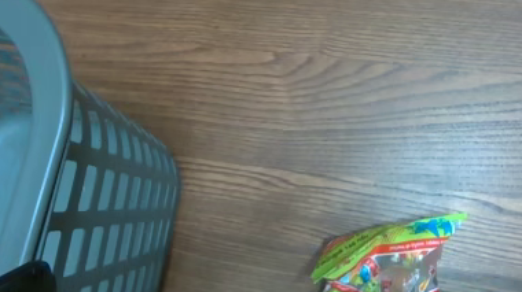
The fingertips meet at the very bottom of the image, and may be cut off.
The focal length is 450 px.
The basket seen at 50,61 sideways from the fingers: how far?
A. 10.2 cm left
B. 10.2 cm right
A. 10.2 cm left
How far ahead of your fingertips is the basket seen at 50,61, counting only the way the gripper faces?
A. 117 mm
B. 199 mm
A. 117 mm
